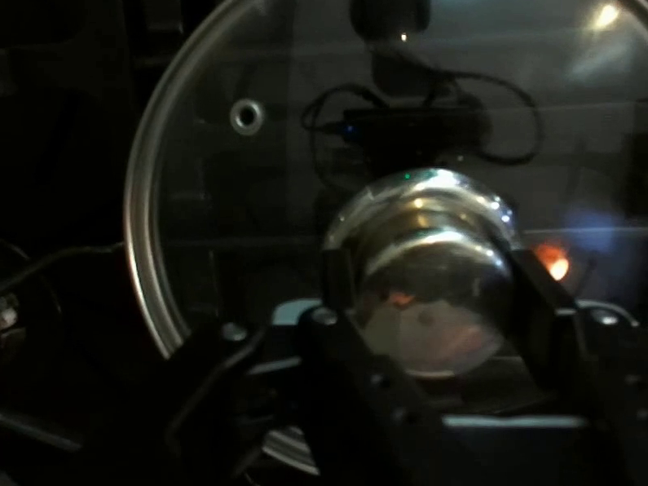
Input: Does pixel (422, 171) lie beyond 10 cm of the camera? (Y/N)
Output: Y
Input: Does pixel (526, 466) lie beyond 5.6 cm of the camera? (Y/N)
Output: Y
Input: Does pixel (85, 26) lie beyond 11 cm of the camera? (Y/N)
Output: Y
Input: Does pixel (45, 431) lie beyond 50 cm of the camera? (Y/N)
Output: N
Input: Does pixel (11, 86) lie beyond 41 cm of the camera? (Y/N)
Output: N
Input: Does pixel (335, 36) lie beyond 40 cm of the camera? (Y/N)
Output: N
